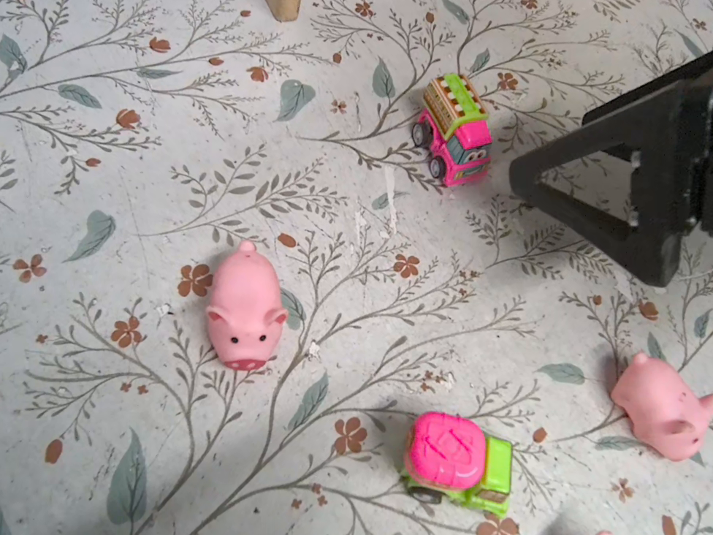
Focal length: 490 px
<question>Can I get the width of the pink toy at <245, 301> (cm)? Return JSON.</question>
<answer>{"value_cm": 3.2}</answer>
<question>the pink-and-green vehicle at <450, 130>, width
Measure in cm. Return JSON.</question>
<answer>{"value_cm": 4.4}</answer>
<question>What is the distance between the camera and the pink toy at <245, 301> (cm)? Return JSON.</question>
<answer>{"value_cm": 19.9}</answer>
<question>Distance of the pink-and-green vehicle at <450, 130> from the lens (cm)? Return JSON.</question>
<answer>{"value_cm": 26.5}</answer>
